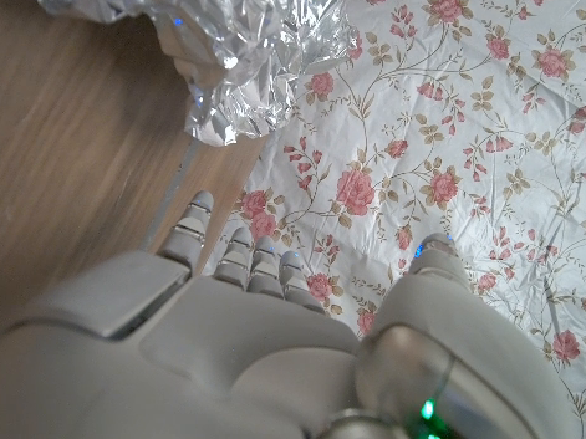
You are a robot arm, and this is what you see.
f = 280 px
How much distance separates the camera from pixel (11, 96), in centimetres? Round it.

About 11 centimetres

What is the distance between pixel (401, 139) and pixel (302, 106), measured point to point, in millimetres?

About 210 millimetres

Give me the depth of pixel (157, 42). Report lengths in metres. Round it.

About 0.17 metres

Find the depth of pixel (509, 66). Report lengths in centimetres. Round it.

About 57 centimetres

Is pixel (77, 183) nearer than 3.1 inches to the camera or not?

No

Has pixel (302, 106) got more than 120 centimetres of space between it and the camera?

No

